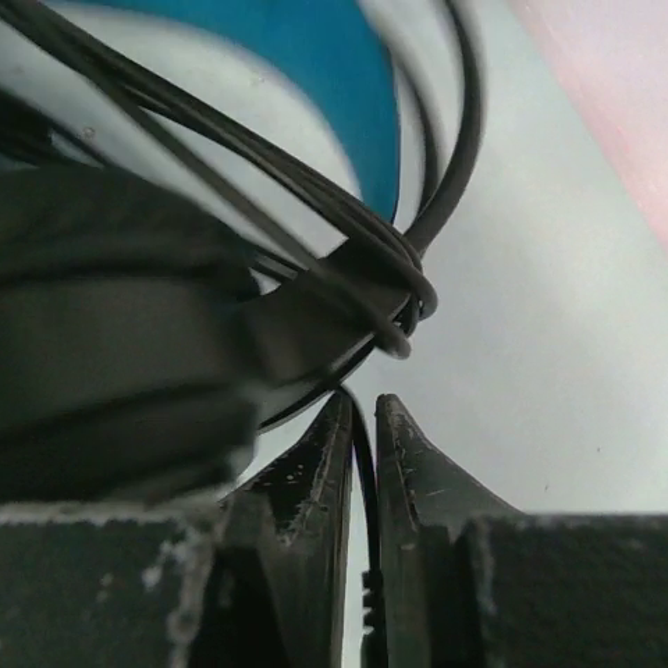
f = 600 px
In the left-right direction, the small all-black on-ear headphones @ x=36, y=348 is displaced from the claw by 5 centimeters to the left.
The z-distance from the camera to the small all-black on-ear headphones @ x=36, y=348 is 9 centimeters.
